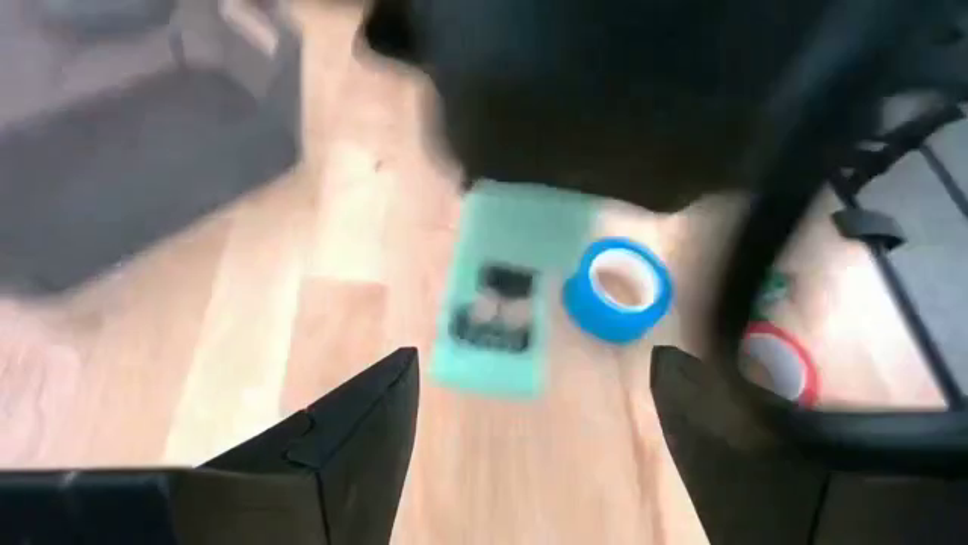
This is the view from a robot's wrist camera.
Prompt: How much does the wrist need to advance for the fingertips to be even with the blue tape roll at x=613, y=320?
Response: The blue tape roll at x=613, y=320 is 159 millimeters ahead.

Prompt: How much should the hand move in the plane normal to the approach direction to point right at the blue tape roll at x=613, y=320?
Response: It's 61 millimeters right and 63 millimeters down.

